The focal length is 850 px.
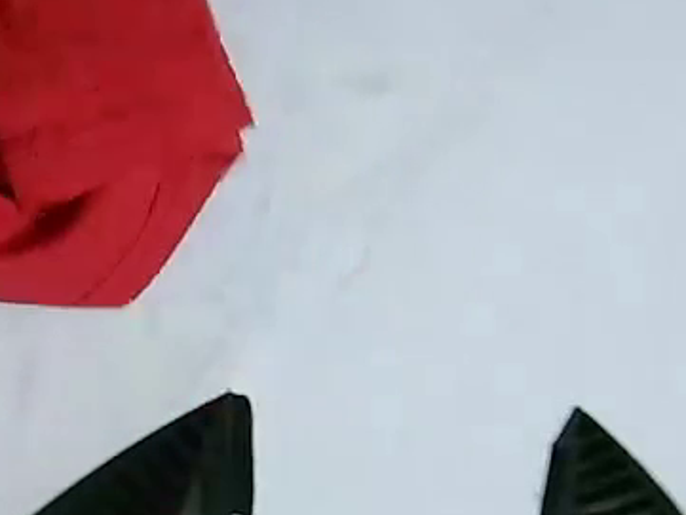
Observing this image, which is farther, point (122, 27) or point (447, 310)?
point (447, 310)

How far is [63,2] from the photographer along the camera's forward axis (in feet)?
0.789

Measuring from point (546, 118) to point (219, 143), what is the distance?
136 millimetres

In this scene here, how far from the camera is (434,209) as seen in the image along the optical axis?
12.24 inches

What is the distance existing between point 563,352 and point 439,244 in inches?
2.98

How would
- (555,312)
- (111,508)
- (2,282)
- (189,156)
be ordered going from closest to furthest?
(111,508)
(2,282)
(189,156)
(555,312)

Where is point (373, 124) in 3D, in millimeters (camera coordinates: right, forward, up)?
(10, 296, 45)

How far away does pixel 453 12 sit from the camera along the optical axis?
1.020 feet

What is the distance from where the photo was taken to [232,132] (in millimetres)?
268

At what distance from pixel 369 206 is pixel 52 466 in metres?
0.134

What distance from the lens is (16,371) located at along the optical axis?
240 millimetres

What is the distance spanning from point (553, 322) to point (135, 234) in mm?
174

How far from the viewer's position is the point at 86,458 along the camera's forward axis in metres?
0.251

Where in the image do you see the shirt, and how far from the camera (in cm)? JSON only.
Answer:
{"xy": [56, 133], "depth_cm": 23.4}

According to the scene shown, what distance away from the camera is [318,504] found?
0.960 ft

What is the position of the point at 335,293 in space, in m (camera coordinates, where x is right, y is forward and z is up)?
(-0.003, 0.292, -0.012)

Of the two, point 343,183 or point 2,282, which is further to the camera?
point 343,183

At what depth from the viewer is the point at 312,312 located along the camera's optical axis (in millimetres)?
288
